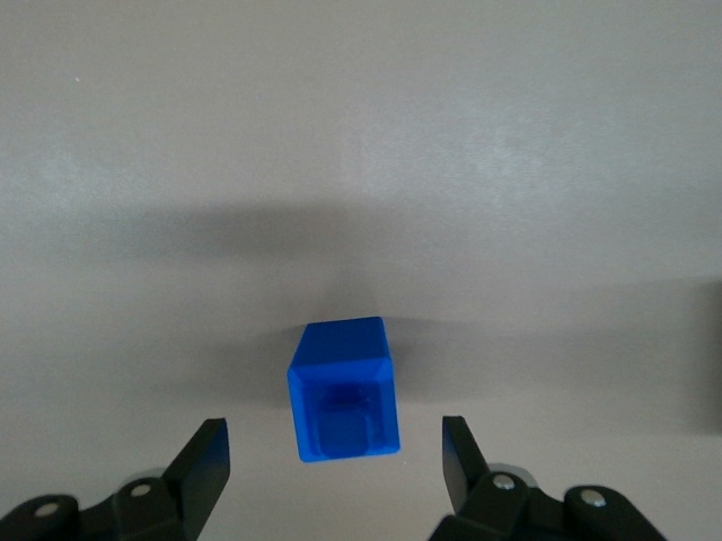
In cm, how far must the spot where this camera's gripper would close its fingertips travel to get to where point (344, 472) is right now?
13.5

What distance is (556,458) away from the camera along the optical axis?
0.868 feet

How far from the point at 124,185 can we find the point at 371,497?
0.238 m

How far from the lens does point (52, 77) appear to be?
23.6 cm

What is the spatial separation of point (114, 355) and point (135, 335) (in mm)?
19

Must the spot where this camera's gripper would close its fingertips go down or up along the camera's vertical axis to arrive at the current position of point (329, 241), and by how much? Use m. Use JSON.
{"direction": "up", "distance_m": 0.070}

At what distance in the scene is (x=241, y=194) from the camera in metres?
0.244

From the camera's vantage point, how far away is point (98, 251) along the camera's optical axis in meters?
0.251

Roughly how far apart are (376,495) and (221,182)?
0.211 meters

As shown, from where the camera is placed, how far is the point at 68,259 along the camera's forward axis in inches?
9.91

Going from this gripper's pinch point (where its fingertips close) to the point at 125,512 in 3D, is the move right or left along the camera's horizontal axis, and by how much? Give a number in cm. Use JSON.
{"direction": "left", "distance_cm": 4.1}

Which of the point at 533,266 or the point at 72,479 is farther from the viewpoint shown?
the point at 72,479

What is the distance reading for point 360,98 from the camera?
0.770 feet

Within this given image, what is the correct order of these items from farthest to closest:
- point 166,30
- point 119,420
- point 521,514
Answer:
point 119,420
point 166,30
point 521,514

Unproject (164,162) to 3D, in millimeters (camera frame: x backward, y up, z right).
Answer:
(-242, 61, -113)

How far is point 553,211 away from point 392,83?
113 mm

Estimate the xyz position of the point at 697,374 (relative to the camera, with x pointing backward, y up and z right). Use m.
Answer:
(-0.254, -0.061, 0.196)

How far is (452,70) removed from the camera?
0.760 ft

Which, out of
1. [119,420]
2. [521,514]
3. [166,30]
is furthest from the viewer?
[119,420]

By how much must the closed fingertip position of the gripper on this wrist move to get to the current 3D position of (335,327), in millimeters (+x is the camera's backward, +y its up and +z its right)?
(-87, 22, -7)

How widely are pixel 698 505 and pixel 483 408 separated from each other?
0.149 metres

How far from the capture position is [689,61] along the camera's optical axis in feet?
0.749

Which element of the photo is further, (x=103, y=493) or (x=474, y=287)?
(x=103, y=493)

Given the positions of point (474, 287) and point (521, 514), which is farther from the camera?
point (474, 287)

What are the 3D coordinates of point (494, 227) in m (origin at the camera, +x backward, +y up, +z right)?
(-0.244, 0.025, 0.072)

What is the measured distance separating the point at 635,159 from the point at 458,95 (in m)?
0.104

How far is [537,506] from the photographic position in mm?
97
